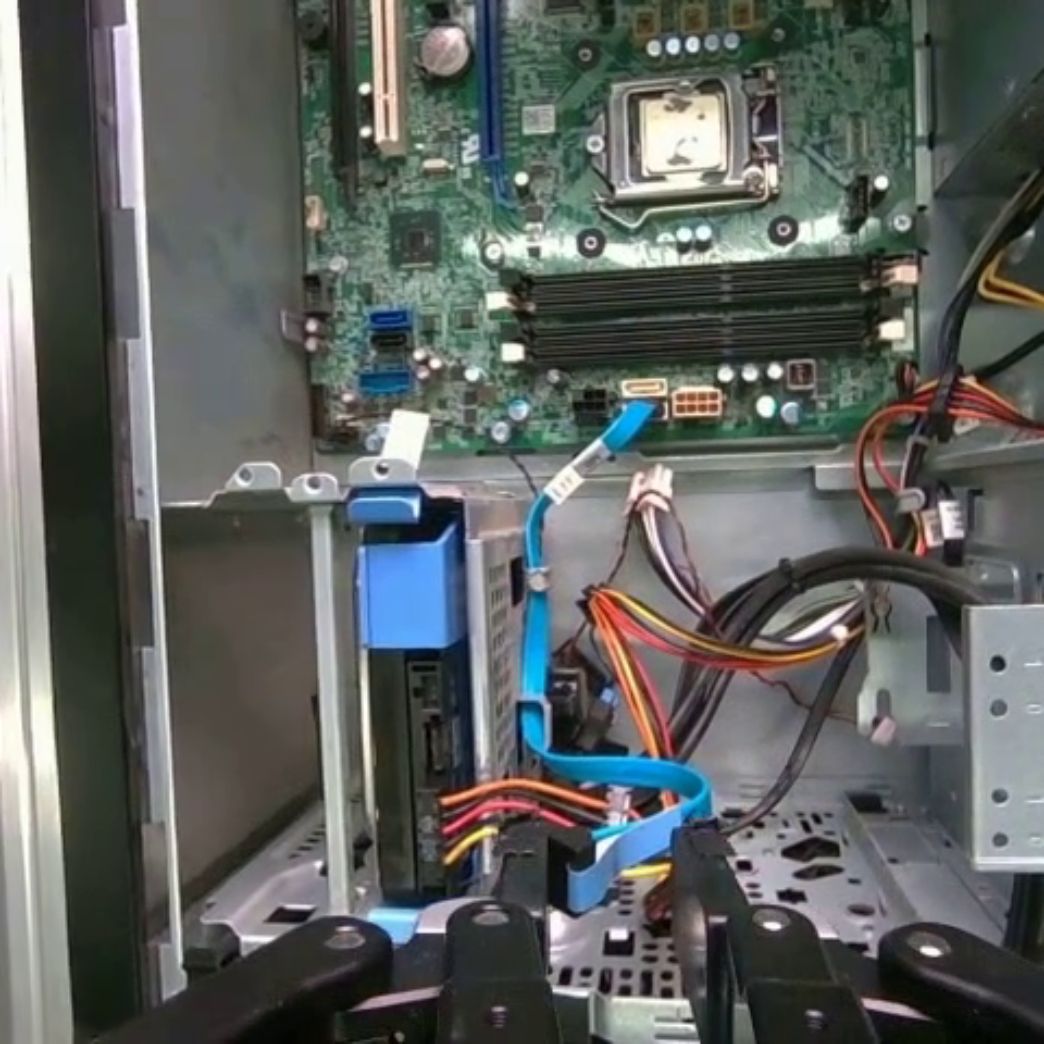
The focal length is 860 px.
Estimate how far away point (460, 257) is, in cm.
35.6
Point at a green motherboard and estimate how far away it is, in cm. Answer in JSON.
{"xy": [583, 205], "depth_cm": 34.8}
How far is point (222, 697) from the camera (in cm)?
28.8
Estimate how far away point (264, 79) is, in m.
0.339
